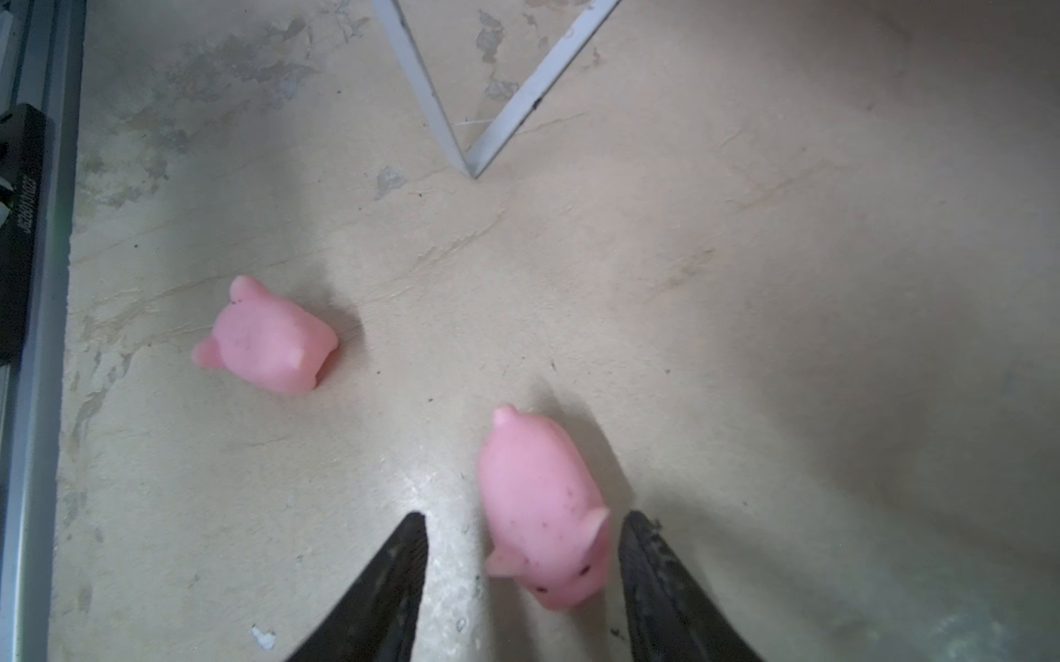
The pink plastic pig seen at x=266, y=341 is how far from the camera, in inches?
5.1
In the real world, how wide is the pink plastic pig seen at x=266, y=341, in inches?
1.6
